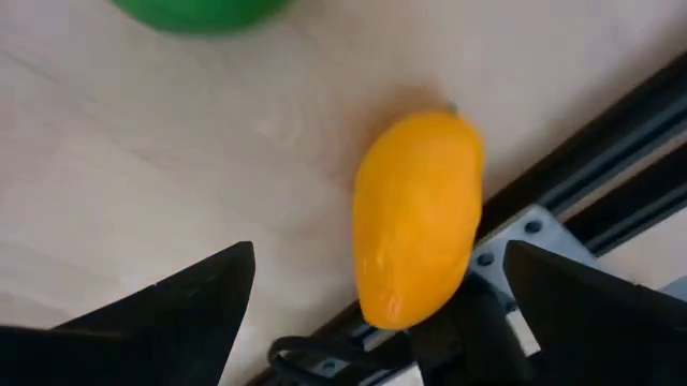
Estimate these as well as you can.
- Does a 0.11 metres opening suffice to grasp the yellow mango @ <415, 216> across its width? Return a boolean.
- true
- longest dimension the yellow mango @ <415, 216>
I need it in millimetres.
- 99 millimetres
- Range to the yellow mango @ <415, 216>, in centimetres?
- 14.5 centimetres
